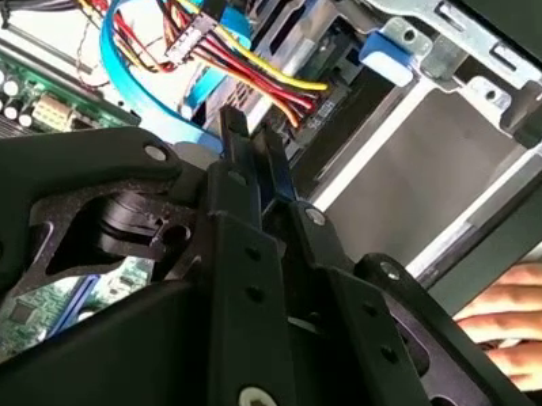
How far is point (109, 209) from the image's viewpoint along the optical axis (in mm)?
105

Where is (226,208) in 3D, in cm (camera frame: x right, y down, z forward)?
(-0.9, 0.1, 10.7)

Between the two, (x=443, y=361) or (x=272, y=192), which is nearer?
(x=443, y=361)

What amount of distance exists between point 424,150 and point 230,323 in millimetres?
211

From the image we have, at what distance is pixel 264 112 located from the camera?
7.34 inches

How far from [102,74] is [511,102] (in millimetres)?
216

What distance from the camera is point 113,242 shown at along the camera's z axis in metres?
0.107

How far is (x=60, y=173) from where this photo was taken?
0.290ft

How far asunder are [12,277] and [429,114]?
243 millimetres

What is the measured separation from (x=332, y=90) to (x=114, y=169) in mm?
92

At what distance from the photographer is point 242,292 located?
3.30 inches

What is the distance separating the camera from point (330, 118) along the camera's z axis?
18.3 cm

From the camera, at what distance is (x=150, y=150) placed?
0.368 feet

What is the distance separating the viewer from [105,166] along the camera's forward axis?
0.319 feet

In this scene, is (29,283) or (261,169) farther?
(261,169)

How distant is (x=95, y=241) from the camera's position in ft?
0.345

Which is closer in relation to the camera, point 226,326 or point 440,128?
point 226,326

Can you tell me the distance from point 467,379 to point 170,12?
121 mm

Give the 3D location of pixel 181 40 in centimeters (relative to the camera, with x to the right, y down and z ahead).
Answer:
(-2.6, -4.7, 15.2)

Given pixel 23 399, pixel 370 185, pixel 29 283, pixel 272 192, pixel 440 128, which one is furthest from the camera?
pixel 370 185

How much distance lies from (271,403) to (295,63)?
13.2cm

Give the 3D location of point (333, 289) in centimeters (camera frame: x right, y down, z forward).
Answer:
(1.1, 1.6, 10.0)

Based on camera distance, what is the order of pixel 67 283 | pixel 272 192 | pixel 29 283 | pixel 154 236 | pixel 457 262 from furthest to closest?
pixel 67 283 → pixel 457 262 → pixel 272 192 → pixel 154 236 → pixel 29 283
